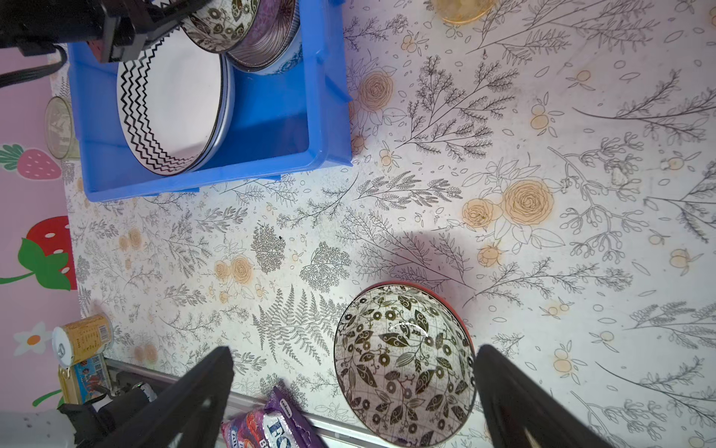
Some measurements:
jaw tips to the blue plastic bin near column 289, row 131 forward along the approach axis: 26.4cm
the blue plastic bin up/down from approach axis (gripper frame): up: 3.7cm
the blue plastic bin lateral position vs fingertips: left: 7.6cm
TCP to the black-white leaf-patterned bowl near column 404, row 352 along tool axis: 10.7cm
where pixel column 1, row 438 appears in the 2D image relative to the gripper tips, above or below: below
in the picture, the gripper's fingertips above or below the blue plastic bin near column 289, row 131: below
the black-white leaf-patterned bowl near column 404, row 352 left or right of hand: right
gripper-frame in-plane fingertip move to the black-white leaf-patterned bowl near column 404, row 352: right: 5.2cm and down: 13.8cm
